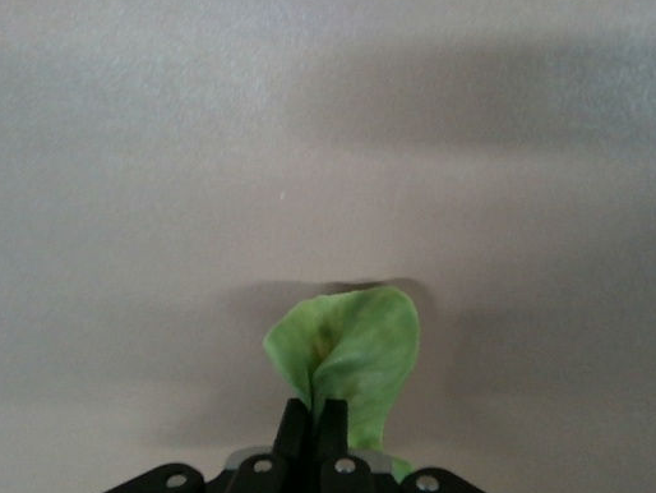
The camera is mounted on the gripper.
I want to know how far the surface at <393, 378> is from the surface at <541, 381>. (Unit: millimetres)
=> 67 millimeters
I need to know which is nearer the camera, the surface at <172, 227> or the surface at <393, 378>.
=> the surface at <393, 378>
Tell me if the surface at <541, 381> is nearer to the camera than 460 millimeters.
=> yes
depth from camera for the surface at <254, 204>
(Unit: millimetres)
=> 181 millimeters
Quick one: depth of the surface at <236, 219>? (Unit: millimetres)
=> 184 millimeters
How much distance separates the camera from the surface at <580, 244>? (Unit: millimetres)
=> 171 millimeters
